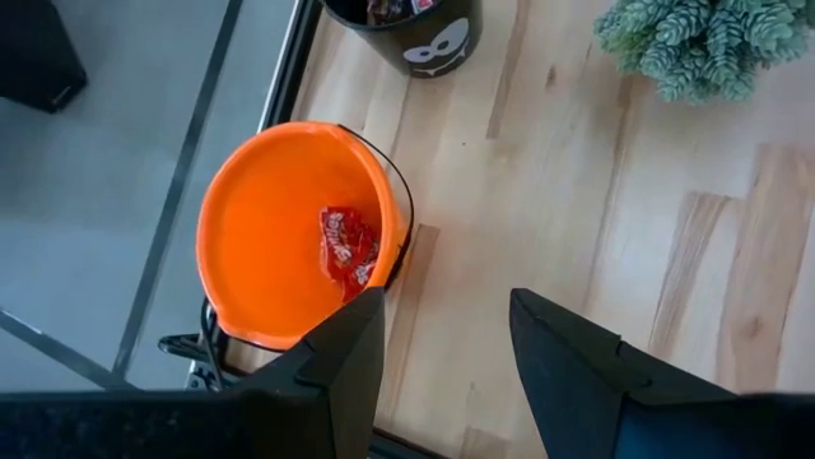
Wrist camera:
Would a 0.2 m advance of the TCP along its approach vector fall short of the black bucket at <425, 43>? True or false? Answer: True.
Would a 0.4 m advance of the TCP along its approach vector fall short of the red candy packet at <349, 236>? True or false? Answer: False.
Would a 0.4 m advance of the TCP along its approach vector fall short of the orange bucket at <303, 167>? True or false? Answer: False.
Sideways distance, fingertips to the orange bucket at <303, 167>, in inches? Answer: 4 in to the left.
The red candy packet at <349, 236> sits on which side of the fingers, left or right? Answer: Left.
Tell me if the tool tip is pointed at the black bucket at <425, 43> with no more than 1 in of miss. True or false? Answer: False.
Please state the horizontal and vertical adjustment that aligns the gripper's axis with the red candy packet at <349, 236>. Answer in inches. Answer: 3 in to the left, 3 in down.
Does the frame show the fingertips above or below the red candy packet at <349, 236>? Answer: Below.
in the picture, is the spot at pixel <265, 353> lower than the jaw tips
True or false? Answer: True.
